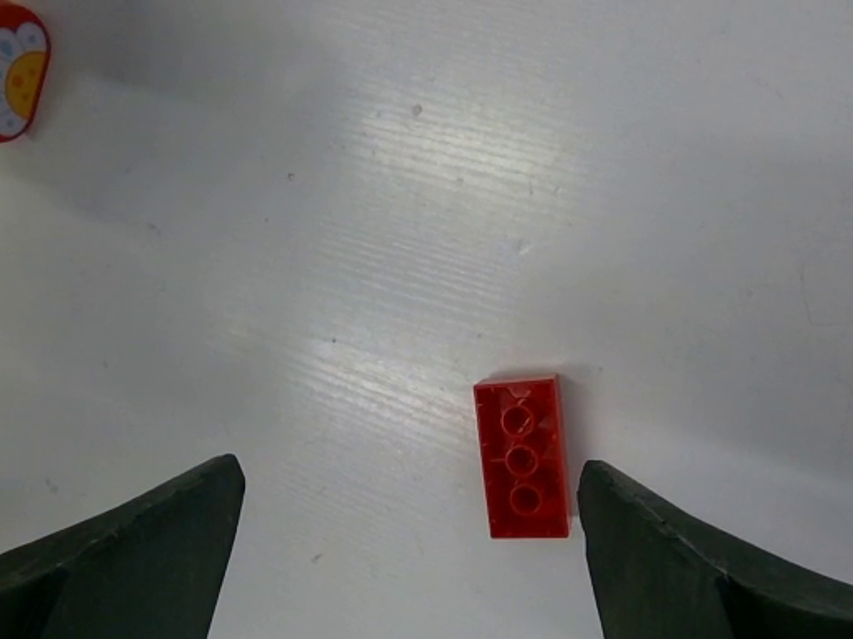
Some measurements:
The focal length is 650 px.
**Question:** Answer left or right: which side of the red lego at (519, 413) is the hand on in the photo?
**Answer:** left

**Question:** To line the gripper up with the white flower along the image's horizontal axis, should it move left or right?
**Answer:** left

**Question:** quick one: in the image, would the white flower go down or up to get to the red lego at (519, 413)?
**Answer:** down

